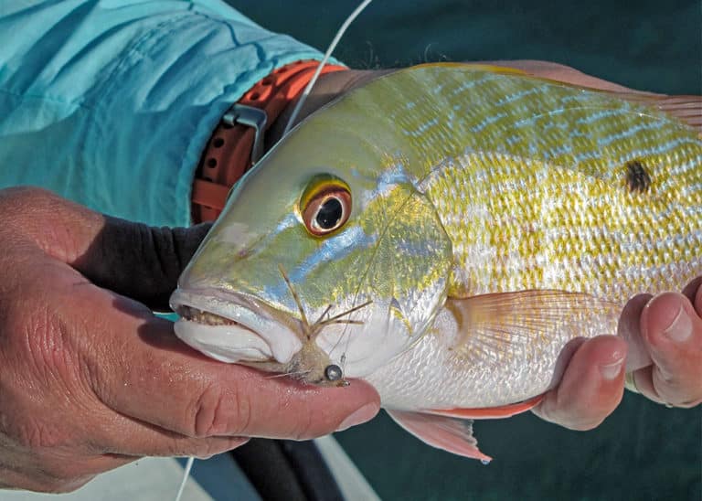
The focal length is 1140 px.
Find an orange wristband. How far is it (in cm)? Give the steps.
Position in the image: (241, 136)
Opposite edges: (192, 213), (302, 61)
Apparent size = √((302 - 192)² + (213 - 61)²) = 188 px
True size ≈ 6.7 cm
Depth = focal length · true size / apparent size = 1140 · 6.7 / 188 = 40.6 cm
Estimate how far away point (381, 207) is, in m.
0.295
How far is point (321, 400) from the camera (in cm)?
29.0
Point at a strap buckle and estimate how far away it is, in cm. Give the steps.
Position in the image: (249, 122)
Opposite edges: (237, 102), (262, 155)
Apparent size = √((262 - 237)² + (155 - 102)²) = 59 px
True size ≈ 2.1 cm
Depth = focal length · true size / apparent size = 1140 · 2.1 / 59 = 40.6 cm
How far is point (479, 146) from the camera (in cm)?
31.8
